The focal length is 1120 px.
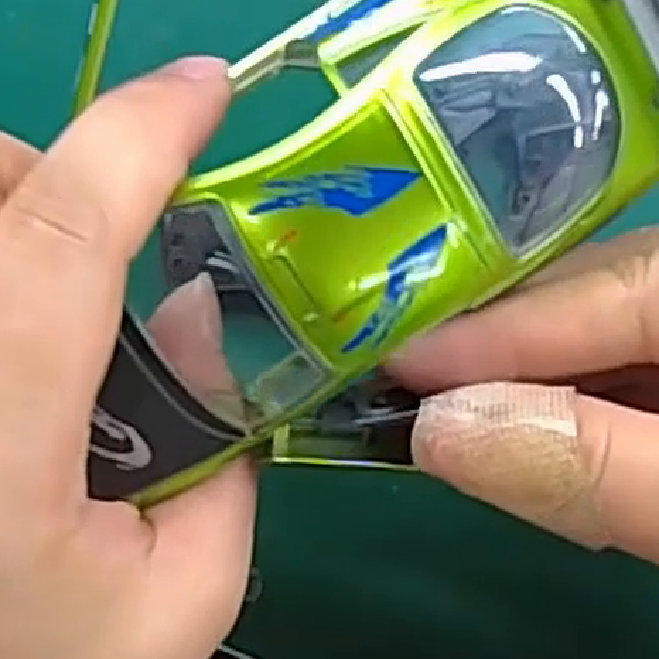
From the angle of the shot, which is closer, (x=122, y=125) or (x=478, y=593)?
(x=122, y=125)

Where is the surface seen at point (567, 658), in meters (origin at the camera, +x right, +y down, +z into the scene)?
(0.055, 0.076, 0.264)

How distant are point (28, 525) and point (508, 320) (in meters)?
0.079

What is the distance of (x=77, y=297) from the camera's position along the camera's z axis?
145 mm

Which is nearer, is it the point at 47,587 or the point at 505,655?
the point at 47,587

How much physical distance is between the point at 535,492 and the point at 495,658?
10.8cm

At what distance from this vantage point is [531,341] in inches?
6.93

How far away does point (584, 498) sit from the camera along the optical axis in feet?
0.549

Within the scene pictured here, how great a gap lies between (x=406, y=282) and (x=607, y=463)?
0.040 m

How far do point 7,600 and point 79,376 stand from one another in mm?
33

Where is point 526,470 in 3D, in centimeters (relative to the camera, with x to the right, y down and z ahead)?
(3.0, 2.1, 17.2)

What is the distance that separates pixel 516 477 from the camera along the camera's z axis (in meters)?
0.173

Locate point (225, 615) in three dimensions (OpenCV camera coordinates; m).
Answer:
(-0.018, 0.048, 0.190)

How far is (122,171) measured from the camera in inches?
5.87

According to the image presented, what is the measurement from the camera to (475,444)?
0.175 meters

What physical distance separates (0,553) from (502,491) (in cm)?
7.6

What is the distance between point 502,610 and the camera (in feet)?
0.879

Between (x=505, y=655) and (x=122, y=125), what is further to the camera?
(x=505, y=655)

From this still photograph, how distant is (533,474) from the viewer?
0.171 metres

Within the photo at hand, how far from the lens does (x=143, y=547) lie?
17.8 centimetres
